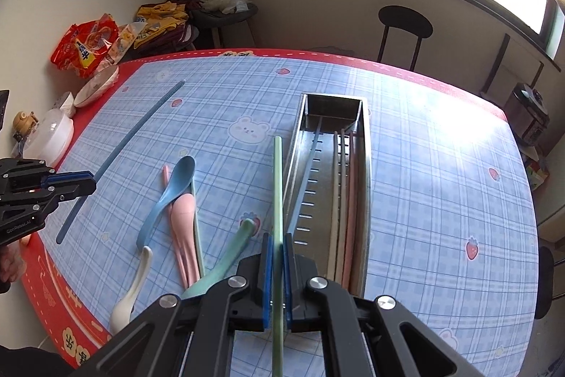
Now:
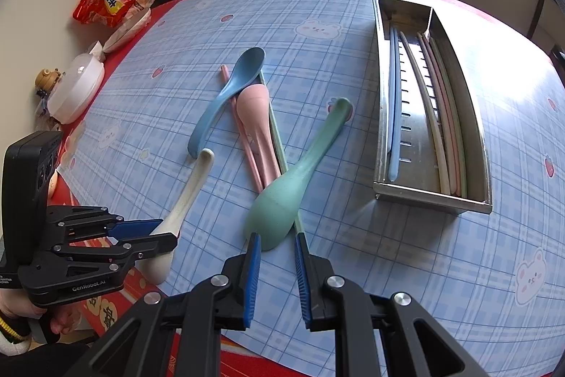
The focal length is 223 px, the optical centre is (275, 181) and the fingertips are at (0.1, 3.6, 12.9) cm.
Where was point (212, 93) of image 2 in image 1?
[156, 193]
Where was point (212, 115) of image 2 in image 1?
[154, 219]
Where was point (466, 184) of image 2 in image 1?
[348, 287]
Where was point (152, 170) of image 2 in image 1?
[111, 253]
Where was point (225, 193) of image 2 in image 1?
[163, 284]
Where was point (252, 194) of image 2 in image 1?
[181, 289]
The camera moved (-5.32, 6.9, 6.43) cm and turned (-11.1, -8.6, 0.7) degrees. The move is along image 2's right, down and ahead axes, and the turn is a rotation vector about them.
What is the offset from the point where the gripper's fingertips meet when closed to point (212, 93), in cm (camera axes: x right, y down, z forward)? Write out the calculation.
Same point in image 1: (156, 193)
Lens distortion: too large to triangulate
Depth ≈ 25.5 cm
Right of the camera ≈ -7.9 cm
Down from the camera ≈ -11.0 cm
Offset = (right, down, depth) - fingertips = (-7.9, -11.0, 25.5) - (0.1, 3.6, 12.9) = (-8.0, -14.6, 12.6) cm
Would the fingertips close on that exact spot? no
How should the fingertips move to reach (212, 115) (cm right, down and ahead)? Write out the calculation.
Same point in image 1: (154, 219)
Lens distortion: too large to triangulate
Depth ≈ 21.5 cm
Right of the camera ≈ -6.4 cm
Down from the camera ≈ -6.8 cm
Offset = (right, down, depth) - fingertips = (-6.4, -6.8, 21.5) - (0.1, 3.6, 12.9) = (-6.5, -10.4, 8.6) cm
Would the fingertips close on that exact spot? no
